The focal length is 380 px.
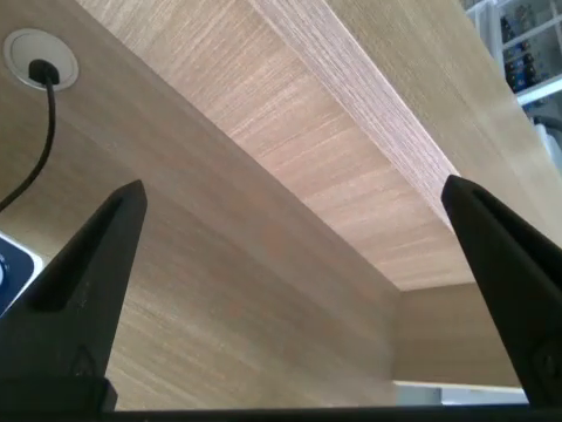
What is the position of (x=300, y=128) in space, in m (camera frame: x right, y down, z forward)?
(0.020, -0.088, 0.412)

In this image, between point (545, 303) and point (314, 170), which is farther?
point (314, 170)

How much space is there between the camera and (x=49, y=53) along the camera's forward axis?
1.119ft

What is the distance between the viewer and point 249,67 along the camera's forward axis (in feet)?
1.185

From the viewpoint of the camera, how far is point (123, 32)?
0.364 metres

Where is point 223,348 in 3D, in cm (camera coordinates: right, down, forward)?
(-6.0, 14.1, 39.1)

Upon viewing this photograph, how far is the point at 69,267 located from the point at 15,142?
286mm

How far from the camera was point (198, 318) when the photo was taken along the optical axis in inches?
14.98

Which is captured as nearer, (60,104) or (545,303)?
(545,303)

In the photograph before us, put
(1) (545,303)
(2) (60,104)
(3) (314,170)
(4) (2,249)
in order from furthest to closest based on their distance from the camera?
(3) (314,170) > (2) (60,104) > (4) (2,249) > (1) (545,303)

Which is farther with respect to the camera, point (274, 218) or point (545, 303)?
point (274, 218)

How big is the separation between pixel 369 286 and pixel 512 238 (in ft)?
1.738

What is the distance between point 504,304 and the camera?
9.2cm

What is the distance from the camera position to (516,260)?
0.087 m

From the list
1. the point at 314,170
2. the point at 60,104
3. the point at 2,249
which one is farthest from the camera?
the point at 314,170

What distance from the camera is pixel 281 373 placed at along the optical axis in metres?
0.440

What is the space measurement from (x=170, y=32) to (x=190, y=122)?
0.109m

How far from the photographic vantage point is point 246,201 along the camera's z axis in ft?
1.547

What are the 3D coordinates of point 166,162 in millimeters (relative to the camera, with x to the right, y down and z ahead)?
(-121, -51, 401)

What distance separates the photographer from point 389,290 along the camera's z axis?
2.096ft

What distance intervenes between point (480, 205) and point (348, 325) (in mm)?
474

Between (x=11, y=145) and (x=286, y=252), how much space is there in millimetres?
319
